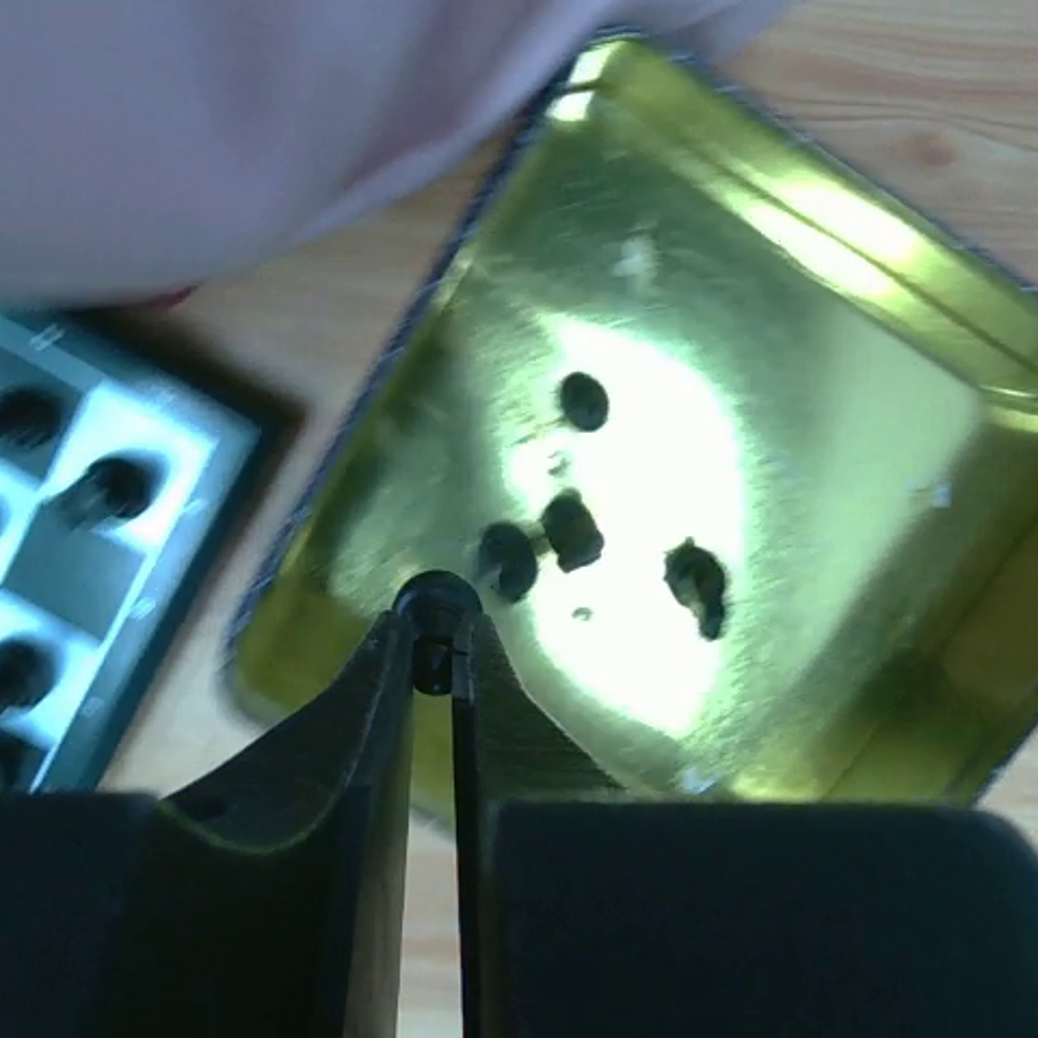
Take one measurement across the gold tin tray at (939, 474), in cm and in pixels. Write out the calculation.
Real span: about 17.8 cm
Edges: (397, 341), (1021, 741)
Apparent span = sqrt((1021 - 397)^2 + (741 - 341)^2) = 741 px
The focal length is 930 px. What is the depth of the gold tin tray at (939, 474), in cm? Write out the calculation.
Distance = focal length * real span / apparent span = 930 * 17.8 / 741 = 22.3 cm
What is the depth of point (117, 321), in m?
0.237
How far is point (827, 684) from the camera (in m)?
0.262
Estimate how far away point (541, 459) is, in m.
0.249
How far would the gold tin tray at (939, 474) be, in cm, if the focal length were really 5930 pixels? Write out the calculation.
Distance = focal length * real span / apparent span = 5930 * 17.8 / 741 = 142.4 cm
